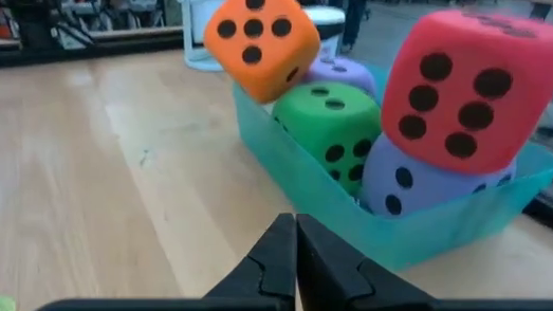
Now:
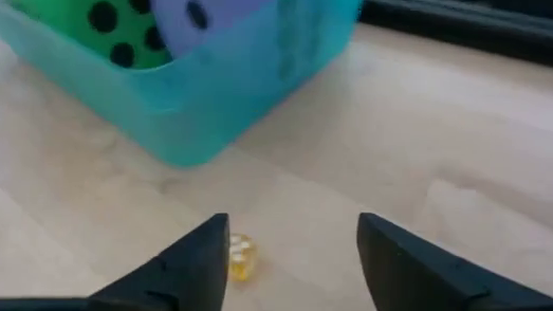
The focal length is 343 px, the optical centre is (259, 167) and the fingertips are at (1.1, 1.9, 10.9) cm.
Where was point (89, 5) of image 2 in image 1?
[331, 144]
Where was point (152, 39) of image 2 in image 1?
[354, 173]
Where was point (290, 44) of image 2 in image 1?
[465, 221]
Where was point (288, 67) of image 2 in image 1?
[456, 233]
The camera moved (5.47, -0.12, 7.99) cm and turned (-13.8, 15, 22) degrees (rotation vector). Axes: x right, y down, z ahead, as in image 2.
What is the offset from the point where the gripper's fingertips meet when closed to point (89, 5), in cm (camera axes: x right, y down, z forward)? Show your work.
In image 1: (331, 144)
Lens distortion: small
Corrected for the turn = (331, 144) rotated by (13.8, -15, -22) degrees = (213, 51)
Shift in x = 213 - 89 = 124 px
Pixels from centre = 213 - 259 = -46 px
Depth = (focal length * move right - pixels from centre * move ahead) / shift = (343 * 5.47 - (-46) * 7.99) / 124 = (1876.21 - (-367.54)) / 124 = 2243.75 / 124 = 18.1 cm
Right of the camera = (x - centre x) * depth / focal length = (89 - 259) * 18.1 / 343 = -9.0 cm
Down from the camera = (y - centre y) * depth / focal length = (5 - 167) * 18.1 / 343 = -8.5 cm
From the fingertips = (right, down, depth) - fingertips = (-9.0, -8.5, 18.1) - (1.1, 1.9, 10.9) = (-10.1, -10.4, 7.2) cm
Would closing now pinch that exact spot? no
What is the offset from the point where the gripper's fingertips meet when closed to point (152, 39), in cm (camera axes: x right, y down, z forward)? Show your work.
In image 1: (354, 173)
Lens distortion: small
Corrected for the turn = (354, 173) rotated by (13.8, -15, -22) degrees = (245, 73)
Shift in x = 245 - 152 = 93 px
Pixels from centre = 245 - 259 = -14 px
Depth = (focal length * move right - pixels from centre * move ahead) / shift = (343 * 5.47 - (-14) * 7.99) / 93 = (1876.21 - (-111.86)) / 93 = 1988.07 / 93 = 21.4 cm
Right of the camera = (x - centre x) * depth / focal length = (152 - 259) * 21.4 / 343 = -6.7 cm
Down from the camera = (y - centre y) * depth / focal length = (39 - 167) * 21.4 / 343 = -8.0 cm
From the fingertips = (right, down, depth) - fingertips = (-6.7, -8.0, 21.4) - (1.1, 1.9, 10.9) = (-7.8, -9.9, 10.5) cm
Would closing now pinch that exact spot? no
